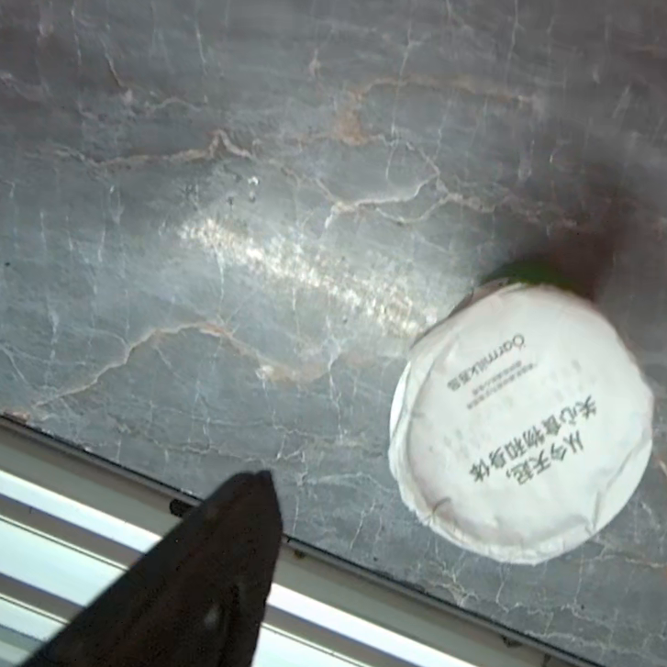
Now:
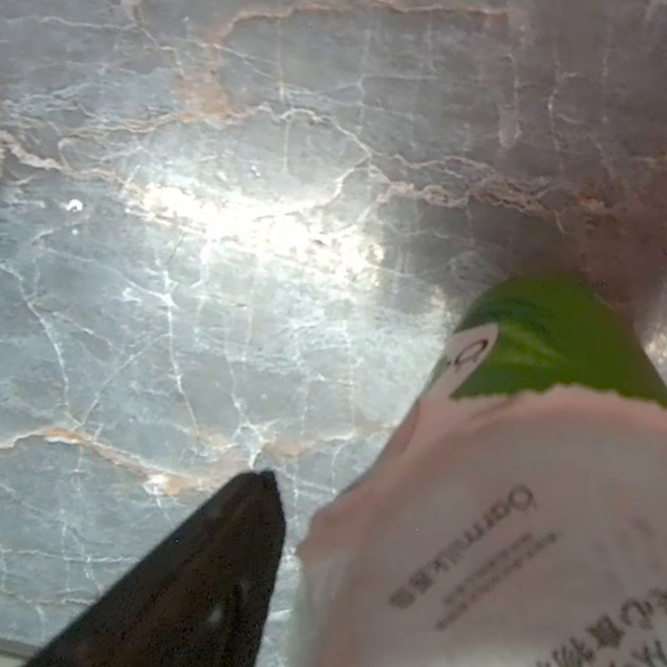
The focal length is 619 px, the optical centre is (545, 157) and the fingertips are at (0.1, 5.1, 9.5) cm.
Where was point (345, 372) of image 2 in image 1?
[401, 310]
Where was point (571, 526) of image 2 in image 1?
[541, 361]
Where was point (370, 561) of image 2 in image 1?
[443, 360]
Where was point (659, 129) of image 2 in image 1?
[614, 182]
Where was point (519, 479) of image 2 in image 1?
[519, 330]
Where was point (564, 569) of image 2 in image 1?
[535, 385]
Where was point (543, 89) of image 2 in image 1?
[548, 148]
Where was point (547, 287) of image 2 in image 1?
[536, 267]
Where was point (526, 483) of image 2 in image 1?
[522, 332]
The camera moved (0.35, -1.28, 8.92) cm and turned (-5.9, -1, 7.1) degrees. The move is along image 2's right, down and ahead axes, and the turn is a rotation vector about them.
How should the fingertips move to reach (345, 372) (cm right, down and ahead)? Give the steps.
Same point in image 1: (401, 310)
Lens distortion: small
With the camera's turn undone = (401, 310) rotated by (5.9, 1, -7.1) degrees = (431, 259)
Disparity in y = 259 - 372 = -113 px
Pixels from centre = 259 - 157 = 102 px
Depth = (focal length · move down - pixels from centre · move ahead) / disparity = (619 · (-1.28) - 102 · 8.92) / (-113) = (-792.32 - 909.84) / (-113) = -1702.16 / (-113) = 15.1 cm
Right of the camera ≈ -4.9 cm
Down from the camera ≈ 4.9 cm
From the fingertips = (right, down, depth) - fingertips = (-4.9, 4.9, 15.1) - (0.1, 5.1, 9.5) = (-5.0, -0.2, 5.6) cm
Would the fingertips close on that exact spot? no
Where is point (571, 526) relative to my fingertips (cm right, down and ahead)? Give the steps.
Same point in image 1: (541, 361)
Lens distortion: small
With the camera's turn undone = (541, 361) rotated by (5.9, 1, -7.1) degrees = (572, 291)
Disparity in y = 291 - 526 = -235 px
Pixels from centre = 291 - 157 = 134 px
Depth = (focal length · move down - pixels from centre · move ahead) / disparity = (619 · (-1.28) - 134 · 8.92) / (-235) = (-792.32 - 1195.28) / (-235) = -1987.6 / (-235) = 8.5 cm
Right of the camera ≈ 0.4 cm
Down from the camera ≈ 4.7 cm
From the fingertips = (right, down, depth) - fingertips = (0.4, 4.7, 8.5) - (0.1, 5.1, 9.5) = (0.3, -0.4, -1.0) cm
Would the fingertips close on that exact spot? yes
